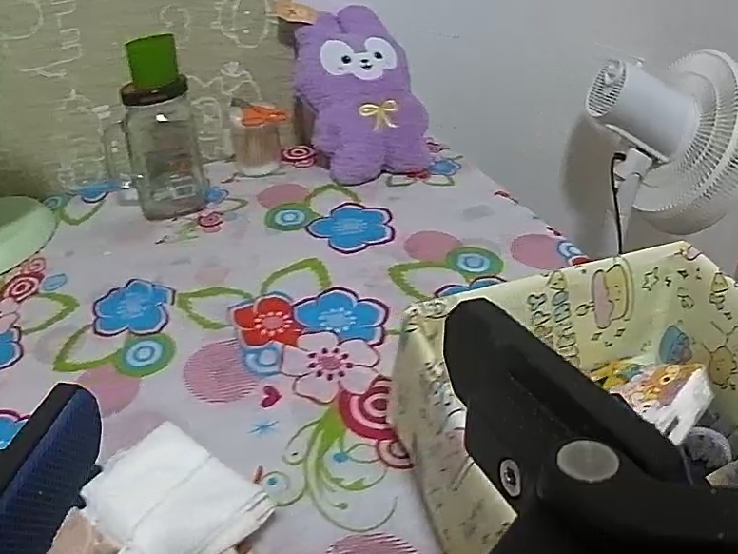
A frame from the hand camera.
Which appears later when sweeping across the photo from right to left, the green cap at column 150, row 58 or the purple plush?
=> the green cap
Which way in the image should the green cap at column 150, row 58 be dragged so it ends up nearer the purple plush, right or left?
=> right
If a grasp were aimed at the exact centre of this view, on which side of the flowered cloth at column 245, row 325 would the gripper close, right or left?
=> right
